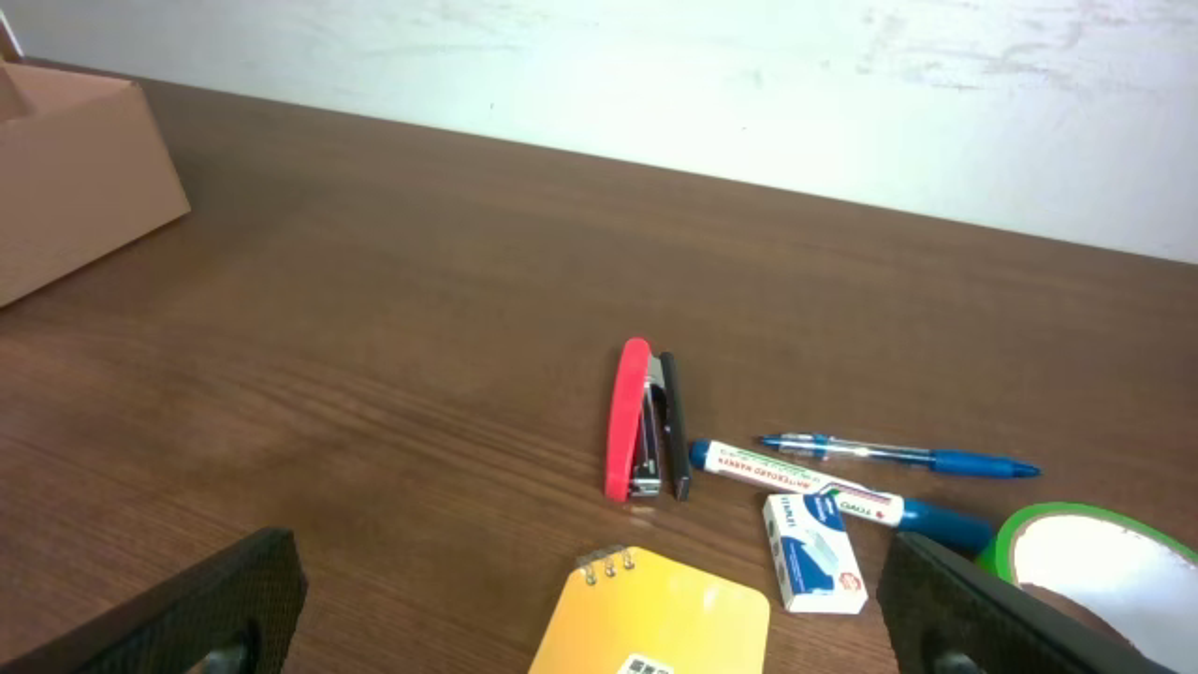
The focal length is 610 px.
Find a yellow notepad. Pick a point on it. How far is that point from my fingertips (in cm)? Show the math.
Where the fingertips would meet: at (592, 558), depth: about 9.5 cm
Yellow notepad: at (650, 616), depth: about 23.5 cm
Ahead = object depth - fingertip depth = 23.5 - 9.5 = 14.0 cm
Right of the fingertips: about 2.2 cm
Down from the fingertips: about 7.4 cm
Total distance = sqrt(ahead^2 + right^2 + down^2) = sqrt(14.0^2 + 2.2^2 + 7.4^2) = 16.0 cm
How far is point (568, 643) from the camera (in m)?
0.23
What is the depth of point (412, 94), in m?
0.66
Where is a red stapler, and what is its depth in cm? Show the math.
Location: (646, 399)
Edges: (611, 419), (682, 419)
Size in pixels = 682 - 611 = 71 px
Physical size: about 3.7 cm
Distance = focal length * physical size / size in pixels = 610 * 3.7 / 71 = 31.8 cm
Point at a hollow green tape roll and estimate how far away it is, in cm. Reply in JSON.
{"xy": [1071, 549], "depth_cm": 24.7}
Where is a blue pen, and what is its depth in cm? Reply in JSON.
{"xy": [813, 446], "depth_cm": 31.8}
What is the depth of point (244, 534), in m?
0.27
